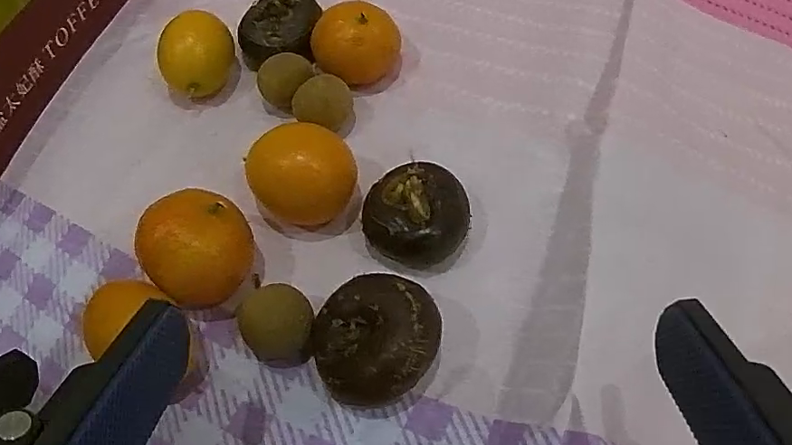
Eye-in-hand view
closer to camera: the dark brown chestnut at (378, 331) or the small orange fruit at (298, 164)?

the dark brown chestnut

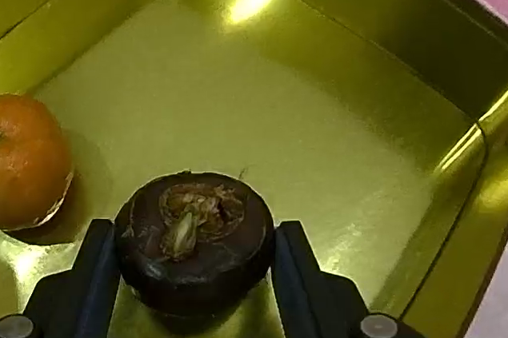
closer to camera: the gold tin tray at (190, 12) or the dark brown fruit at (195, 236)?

the dark brown fruit

